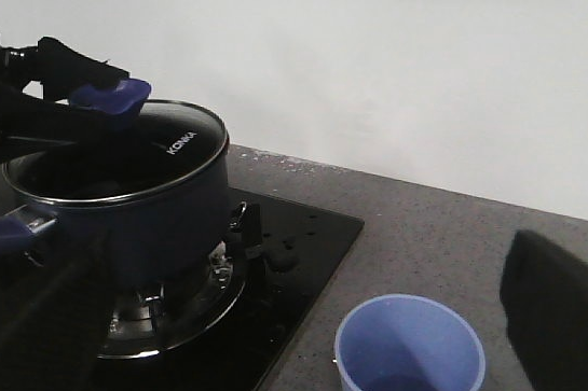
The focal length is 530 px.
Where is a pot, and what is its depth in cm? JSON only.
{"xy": [148, 189], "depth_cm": 37.6}
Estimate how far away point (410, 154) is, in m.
0.630
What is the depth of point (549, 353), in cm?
9.1
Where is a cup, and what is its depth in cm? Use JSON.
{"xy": [402, 345], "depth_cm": 34.7}
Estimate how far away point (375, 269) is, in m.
0.514
